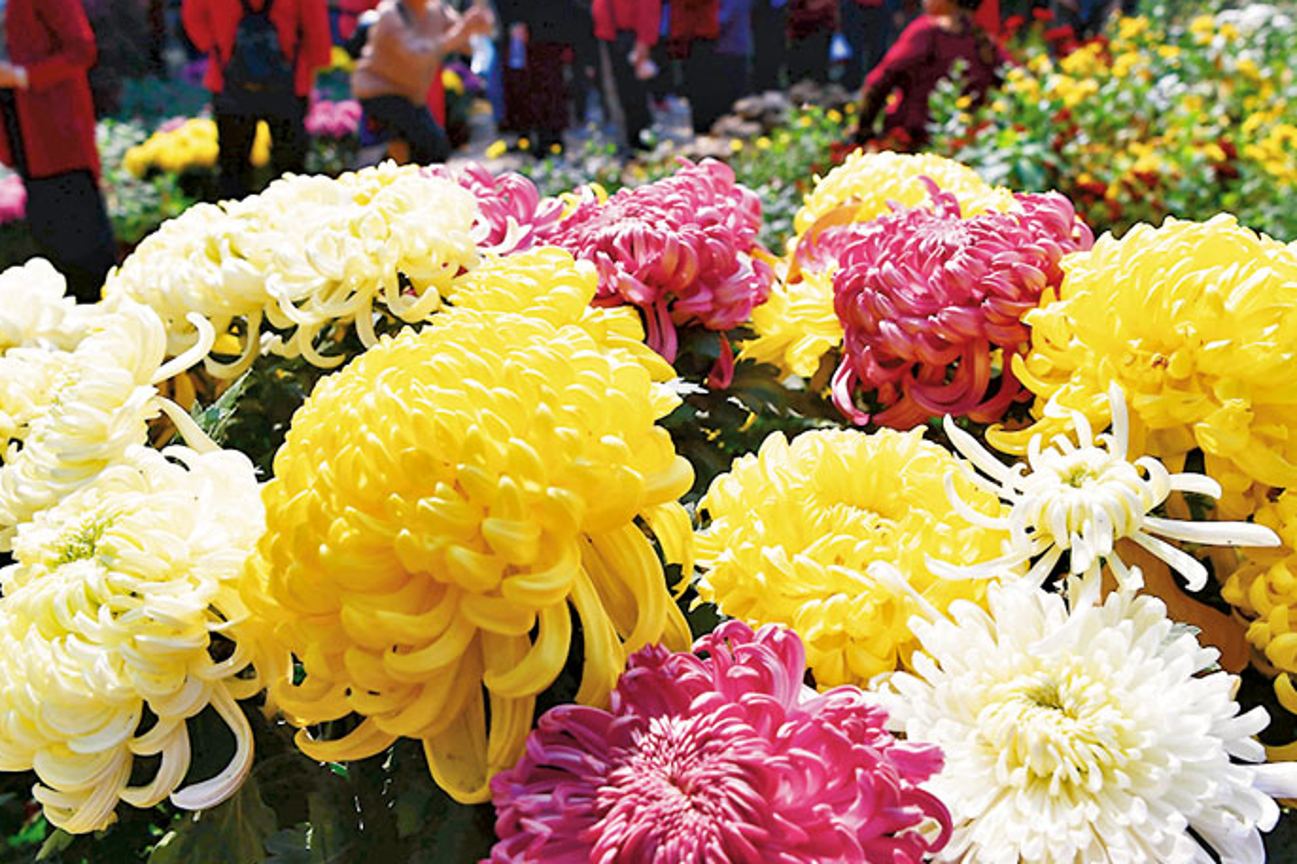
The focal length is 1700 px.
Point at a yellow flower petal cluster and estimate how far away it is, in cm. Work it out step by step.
Position in the image: (471, 522)
Edge pixels: (343, 757), (592, 273)
Apparent span = √((592 − 343)² + (757 − 273)²) = 544 px
Physical span ≈ 16.7 cm
Depth = focal length × physical span / apparent span = 1700 × 16.7 / 544 = 52.2 cm
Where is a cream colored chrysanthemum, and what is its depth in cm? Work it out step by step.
Position in the image: (120, 636)
Edge pixels: (55, 825), (188, 450)
Apparent span = √((188 − 55)² + (825 − 450)²) = 398 px
Physical span ≈ 13.2 cm
Depth = focal length × physical span / apparent span = 1700 × 13.2 / 398 = 56.4 cm
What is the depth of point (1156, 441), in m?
0.62
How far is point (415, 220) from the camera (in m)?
0.71
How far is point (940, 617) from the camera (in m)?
0.56
